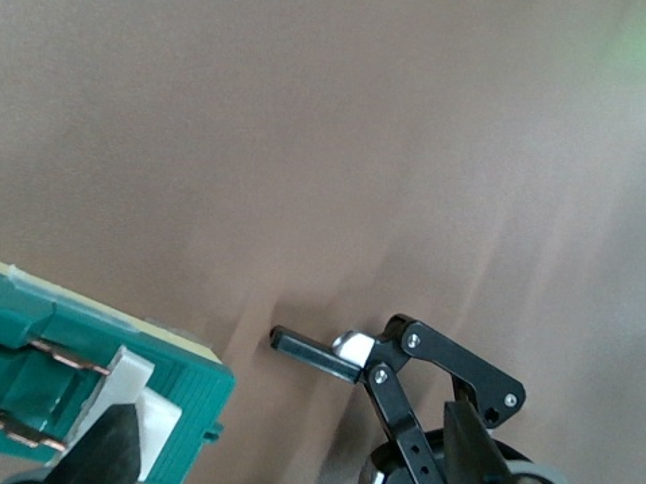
**Question:** Please tell me the depth of the surface at (329, 46) as seen from the camera. Report lengths in cm. Number only.
**Answer:** 21.3

**Question:** Please tell me the depth of the surface at (328, 258) as seen from the camera. Report lengths in cm. Number only.
**Answer:** 23.1

**Question:** Please tell me the depth of the surface at (375, 398) as seen from the camera. Report lengths in cm. Number only.
**Answer:** 21.4

**Question:** Please tell me the depth of the surface at (205, 46) as seen from the camera. Report lengths in cm. Number only.
**Answer:** 18.7

**Question:** Please tell me the depth of the surface at (109, 112) as seen from the camera. Report lengths in cm. Number only.
**Answer:** 17.3

